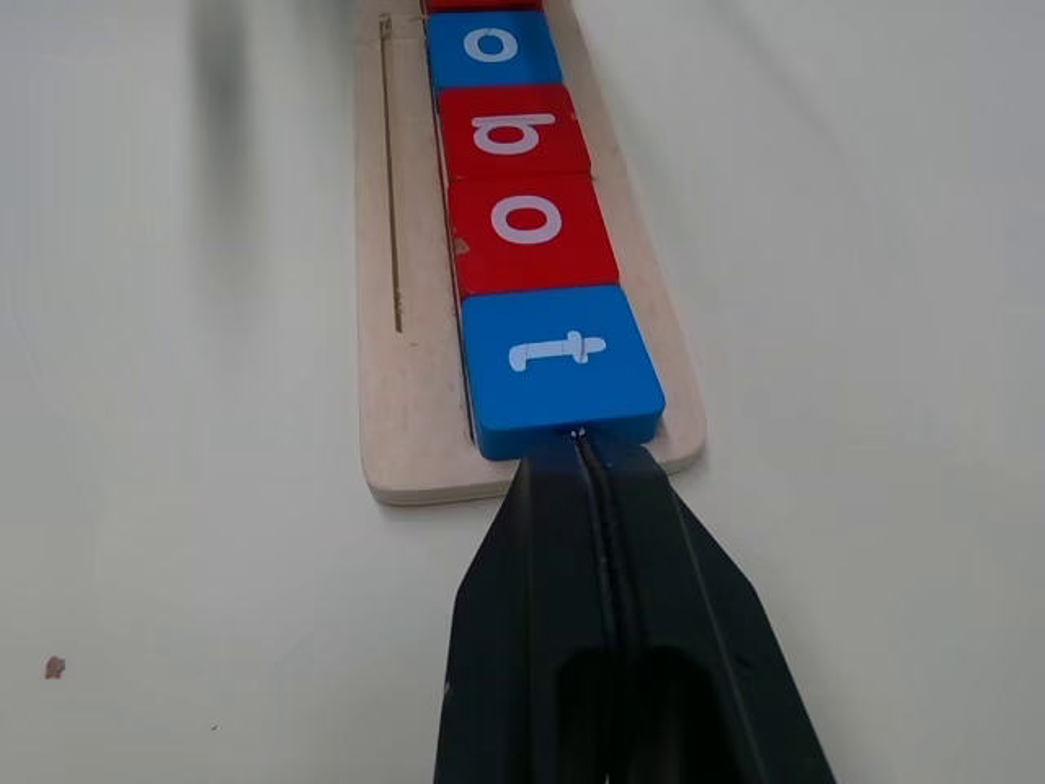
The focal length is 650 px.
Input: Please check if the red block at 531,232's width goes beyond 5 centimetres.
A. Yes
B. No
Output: B
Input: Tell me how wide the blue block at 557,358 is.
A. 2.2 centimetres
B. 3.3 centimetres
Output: B
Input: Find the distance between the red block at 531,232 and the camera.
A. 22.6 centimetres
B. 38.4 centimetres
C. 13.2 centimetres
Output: C
